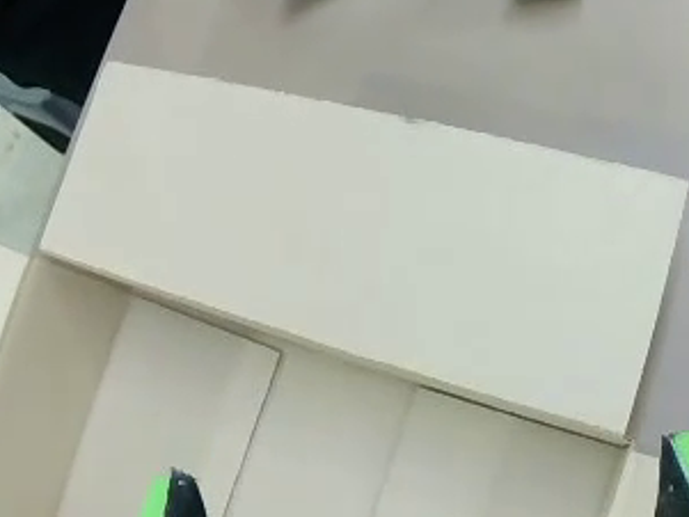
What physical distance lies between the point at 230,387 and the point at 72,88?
0.516 metres

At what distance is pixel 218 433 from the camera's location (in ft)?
1.705

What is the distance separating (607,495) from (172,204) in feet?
0.952

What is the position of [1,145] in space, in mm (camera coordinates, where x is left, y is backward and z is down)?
(835, -1884, -270)

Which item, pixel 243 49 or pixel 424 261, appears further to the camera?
pixel 243 49

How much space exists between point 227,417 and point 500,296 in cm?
22.1

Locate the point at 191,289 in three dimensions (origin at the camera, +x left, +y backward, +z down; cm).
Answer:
(8.1, -43.1, 1.6)

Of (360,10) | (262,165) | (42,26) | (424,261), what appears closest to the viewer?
(424,261)

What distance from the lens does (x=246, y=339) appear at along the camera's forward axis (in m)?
0.527

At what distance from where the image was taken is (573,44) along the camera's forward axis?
1.669 feet

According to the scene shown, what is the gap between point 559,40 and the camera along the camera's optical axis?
512 mm

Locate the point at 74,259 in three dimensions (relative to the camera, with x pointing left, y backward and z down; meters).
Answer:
(0.156, -0.461, 0.001)

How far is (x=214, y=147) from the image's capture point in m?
0.443

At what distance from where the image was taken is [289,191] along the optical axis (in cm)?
42.4

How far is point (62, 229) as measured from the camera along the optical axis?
0.467 m

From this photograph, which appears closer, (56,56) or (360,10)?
(360,10)

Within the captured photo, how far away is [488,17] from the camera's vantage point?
533 mm

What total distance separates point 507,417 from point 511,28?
0.252 m

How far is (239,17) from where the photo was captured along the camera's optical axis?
1.960 ft

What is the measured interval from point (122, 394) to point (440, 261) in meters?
0.269

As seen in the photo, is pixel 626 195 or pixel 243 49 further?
pixel 243 49

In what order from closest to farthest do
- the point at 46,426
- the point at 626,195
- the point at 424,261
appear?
the point at 626,195 → the point at 424,261 → the point at 46,426

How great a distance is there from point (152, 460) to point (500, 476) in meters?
0.229
